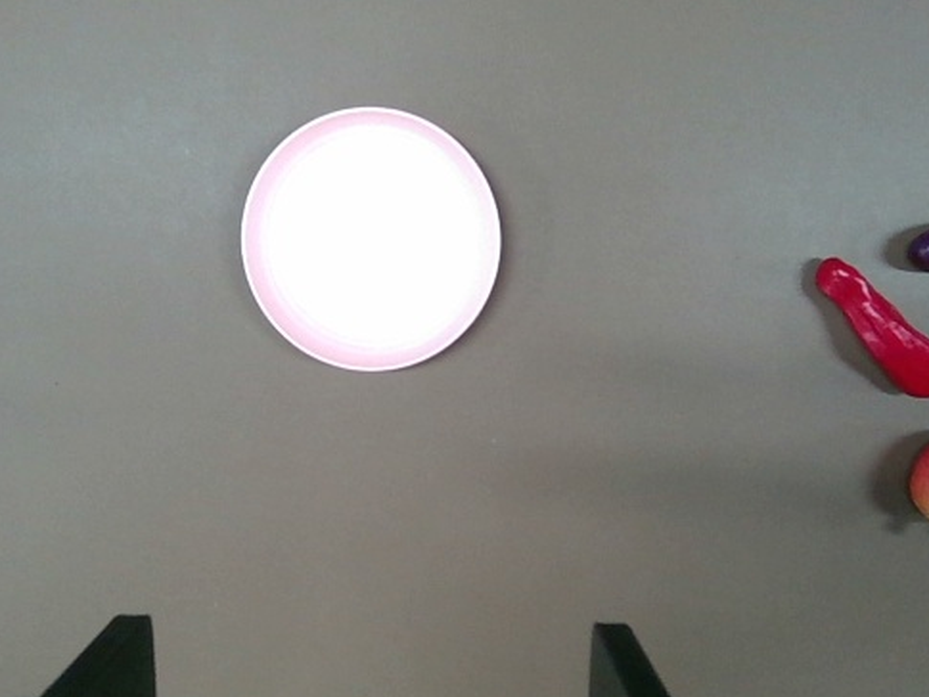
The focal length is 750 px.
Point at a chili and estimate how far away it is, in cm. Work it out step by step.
Position in the image: (889, 324)
Edge pixels: (876, 360), (909, 323)
Size in the image = √((909 - 876)² + (360 - 323)²) = 50 px
Actual size ≈ 3.6 cm
Distance = focal length · actual size / size in the image = 750 · 3.6 / 50 = 54.0 cm
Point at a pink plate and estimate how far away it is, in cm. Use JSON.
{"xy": [372, 238], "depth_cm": 58.4}
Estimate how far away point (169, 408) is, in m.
0.624
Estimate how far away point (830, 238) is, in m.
0.575
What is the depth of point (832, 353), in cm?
59.1
